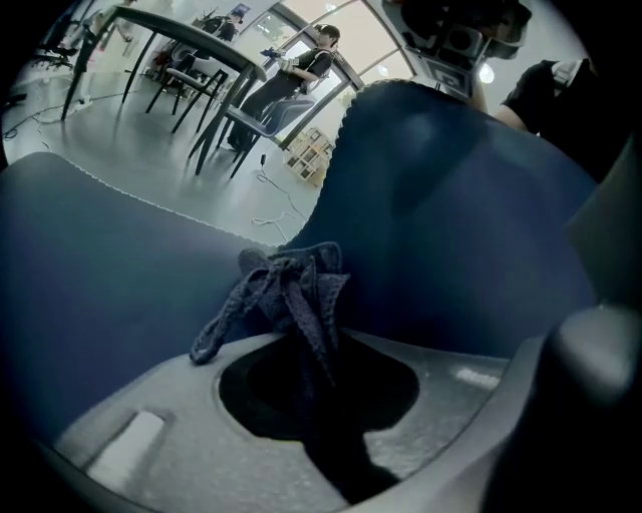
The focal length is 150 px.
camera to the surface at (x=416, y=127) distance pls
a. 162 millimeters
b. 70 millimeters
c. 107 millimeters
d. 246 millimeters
c
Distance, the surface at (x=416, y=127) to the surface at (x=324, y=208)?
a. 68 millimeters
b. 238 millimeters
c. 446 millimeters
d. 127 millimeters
d
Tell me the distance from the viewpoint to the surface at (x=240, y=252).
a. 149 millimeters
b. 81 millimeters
a
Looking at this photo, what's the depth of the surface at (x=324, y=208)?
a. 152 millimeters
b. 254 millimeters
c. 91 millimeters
a
